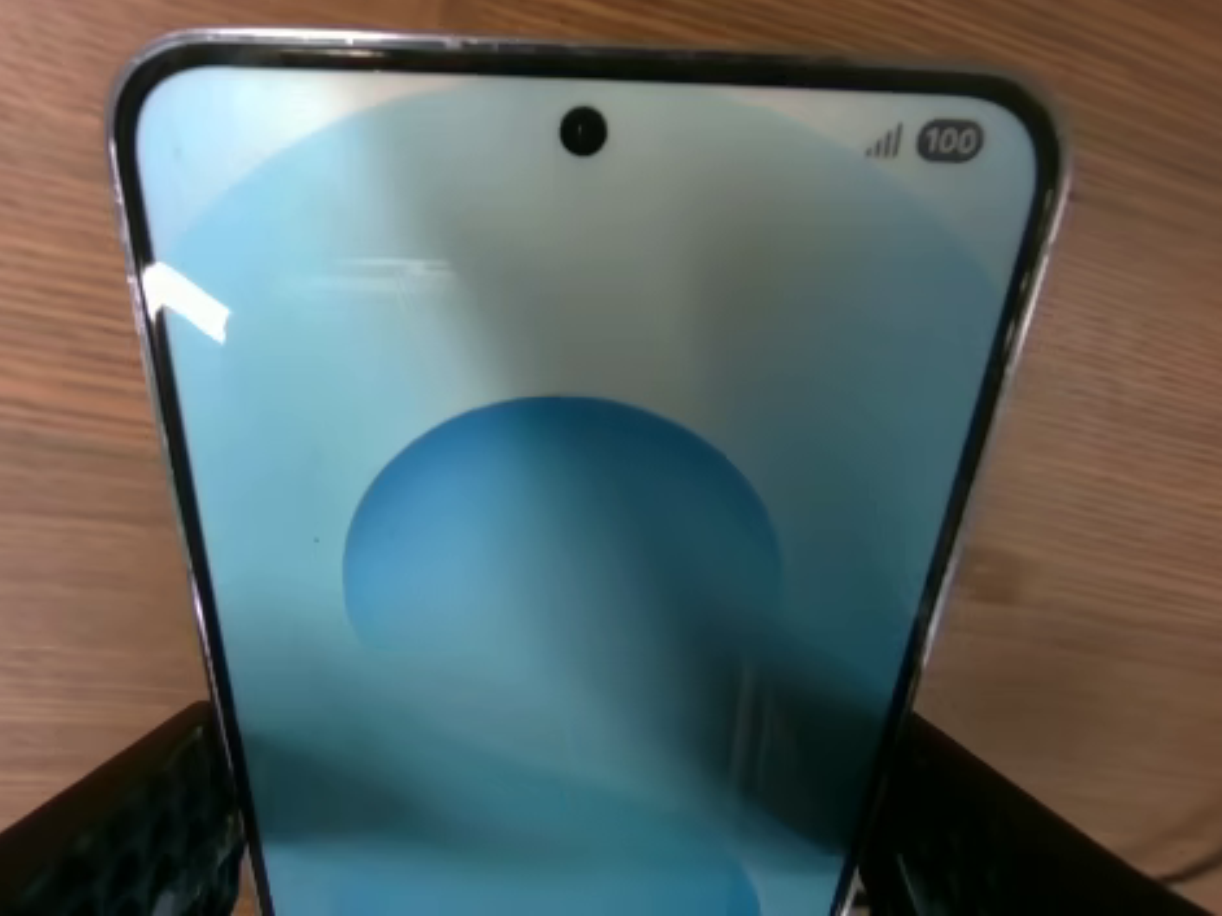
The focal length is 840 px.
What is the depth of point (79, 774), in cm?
19.1
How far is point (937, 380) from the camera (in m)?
0.07
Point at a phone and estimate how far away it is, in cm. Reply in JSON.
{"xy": [579, 297], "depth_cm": 6.4}
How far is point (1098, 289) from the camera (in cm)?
20.1
